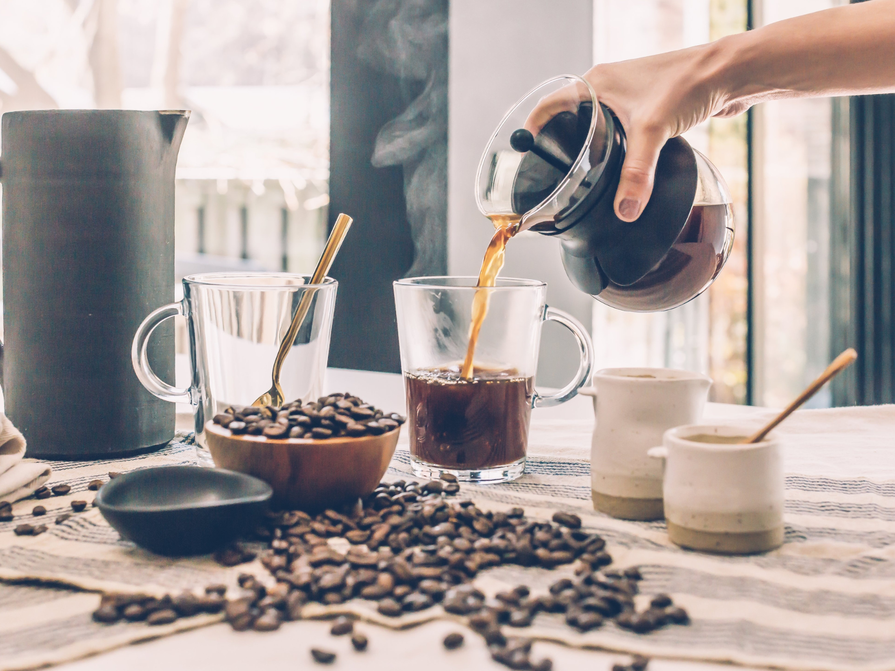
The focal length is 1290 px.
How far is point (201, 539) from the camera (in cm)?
58.7
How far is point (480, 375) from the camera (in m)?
0.713
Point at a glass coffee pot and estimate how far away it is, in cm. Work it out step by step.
Pixel: (580, 199)
Edges: (499, 125), (716, 276)
Span in pixels = sqrt((716 - 499)^2 + (276 - 125)^2) = 264 px
Real span ≈ 14.5 cm
Distance from the camera = focal length * real span / span in pixels = 1290 * 14.5 / 264 = 70.9 cm
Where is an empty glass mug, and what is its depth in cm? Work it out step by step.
Pixel: (242, 342)
Edges: (140, 380), (335, 304)
Span in pixels = sqrt((335 - 140)^2 + (380 - 304)^2) = 209 px
Real span ≈ 11.6 cm
Distance from the camera = focal length * real span / span in pixels = 1290 * 11.6 / 209 = 71.6 cm
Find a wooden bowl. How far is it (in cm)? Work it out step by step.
Pixel: (307, 464)
Edges: (212, 455), (384, 471)
Span in pixels = sqrt((384 - 212)^2 + (471 - 455)^2) = 173 px
Real span ≈ 8.6 cm
Distance from the camera = focal length * real span / span in pixels = 1290 * 8.6 / 173 = 64.1 cm
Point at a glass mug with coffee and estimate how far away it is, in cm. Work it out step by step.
Pixel: (480, 388)
Edges: (467, 480), (474, 277)
Span in pixels = sqrt((474 - 467)^2 + (480 - 277)^2) = 203 px
Real span ≈ 11.2 cm
Distance from the camera = focal length * real span / span in pixels = 1290 * 11.2 / 203 = 71.2 cm
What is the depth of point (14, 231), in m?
0.745
